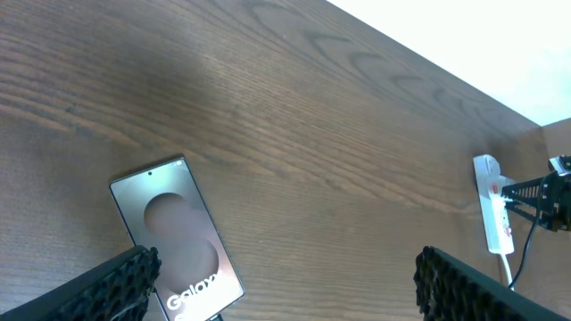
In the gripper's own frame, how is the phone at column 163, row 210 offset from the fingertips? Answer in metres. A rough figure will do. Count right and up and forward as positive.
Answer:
-0.12, -0.10, 0.17
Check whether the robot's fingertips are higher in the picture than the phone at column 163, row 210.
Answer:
no
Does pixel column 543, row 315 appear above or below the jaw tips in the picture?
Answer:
below
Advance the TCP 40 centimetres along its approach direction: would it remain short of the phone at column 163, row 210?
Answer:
no
